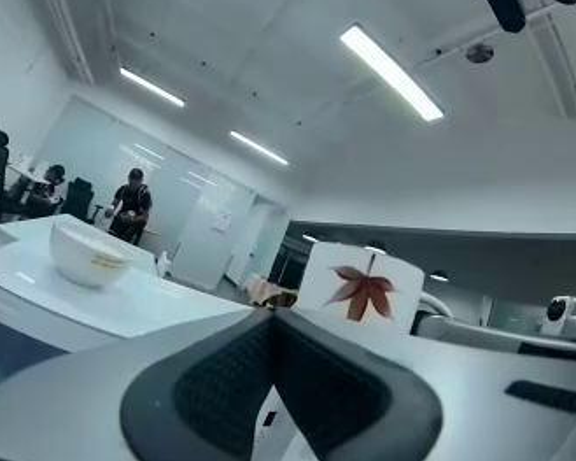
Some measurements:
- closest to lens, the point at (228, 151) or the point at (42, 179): point at (42, 179)
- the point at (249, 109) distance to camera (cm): 487
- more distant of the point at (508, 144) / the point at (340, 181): point at (340, 181)
